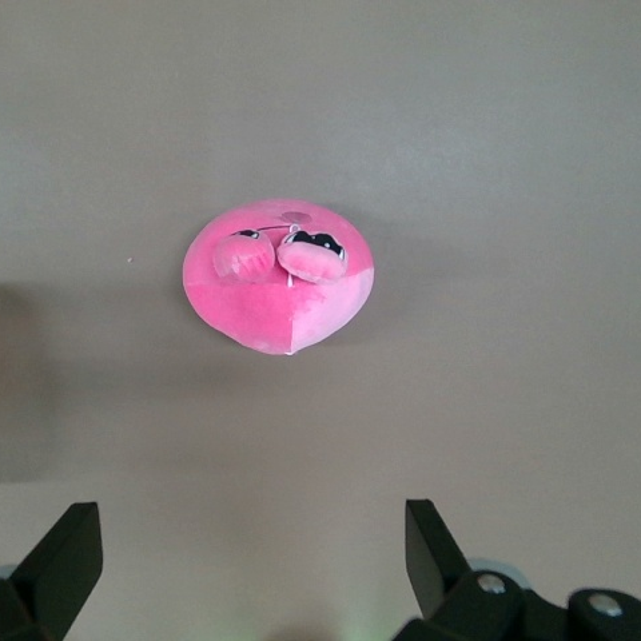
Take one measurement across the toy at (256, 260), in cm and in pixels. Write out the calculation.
Physical size: about 16.6 cm
Edge pixels: (203, 228), (352, 317)
Size in pixels = sqrt((352 - 203)^2 + (317 - 228)^2) = 174 px
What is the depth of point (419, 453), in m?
0.630
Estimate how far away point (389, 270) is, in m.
0.584
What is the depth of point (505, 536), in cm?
64.9
